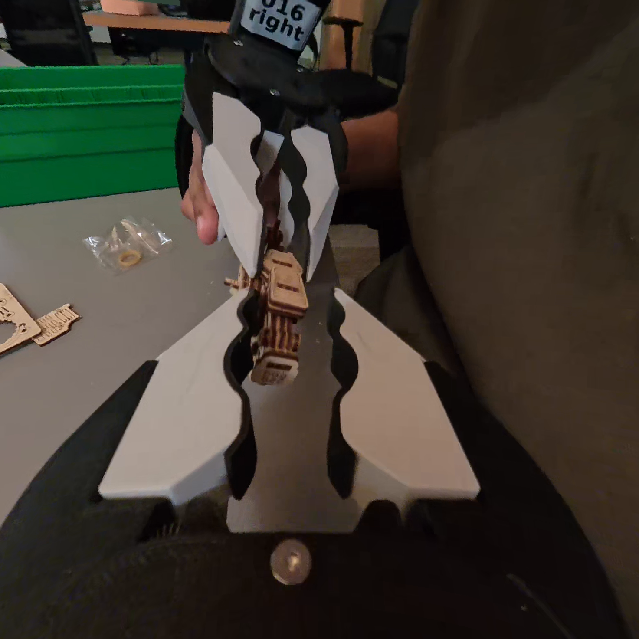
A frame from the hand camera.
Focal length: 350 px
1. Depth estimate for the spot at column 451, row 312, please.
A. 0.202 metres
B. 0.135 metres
A
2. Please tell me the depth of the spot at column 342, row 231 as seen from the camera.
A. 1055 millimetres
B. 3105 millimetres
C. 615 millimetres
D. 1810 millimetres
D
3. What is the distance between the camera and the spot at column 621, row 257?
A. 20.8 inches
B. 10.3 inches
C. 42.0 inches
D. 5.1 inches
D
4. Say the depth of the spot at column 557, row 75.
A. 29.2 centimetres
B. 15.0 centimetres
B
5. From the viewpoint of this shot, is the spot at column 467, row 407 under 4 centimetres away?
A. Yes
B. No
B
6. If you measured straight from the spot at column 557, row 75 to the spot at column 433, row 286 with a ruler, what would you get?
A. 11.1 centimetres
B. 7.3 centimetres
A
